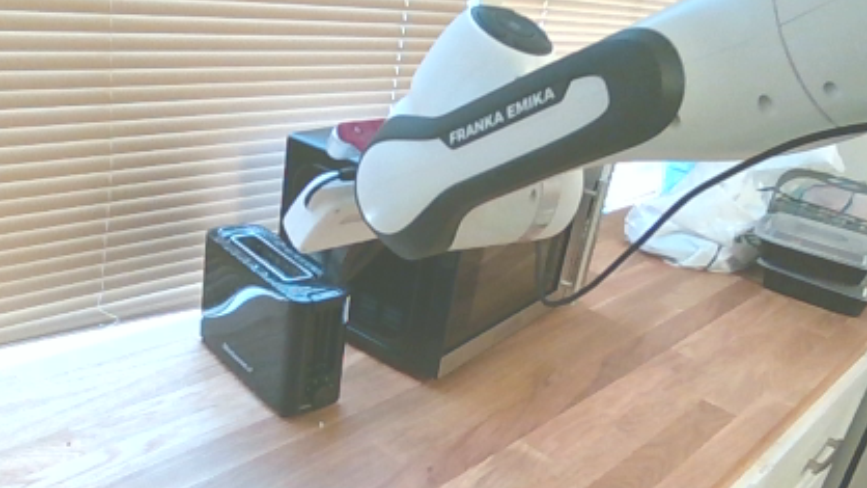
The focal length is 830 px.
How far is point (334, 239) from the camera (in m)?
0.74
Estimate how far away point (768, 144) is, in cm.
44.4
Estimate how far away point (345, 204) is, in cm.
69.3
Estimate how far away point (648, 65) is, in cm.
43.1
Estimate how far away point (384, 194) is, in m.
0.56
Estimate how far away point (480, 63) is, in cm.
60.3
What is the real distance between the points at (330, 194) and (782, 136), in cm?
36.6
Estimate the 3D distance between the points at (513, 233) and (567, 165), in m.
0.14
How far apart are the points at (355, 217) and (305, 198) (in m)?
0.06
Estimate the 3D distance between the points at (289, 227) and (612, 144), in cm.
34.8
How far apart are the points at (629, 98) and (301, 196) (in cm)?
34.1
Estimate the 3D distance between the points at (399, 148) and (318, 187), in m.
0.14
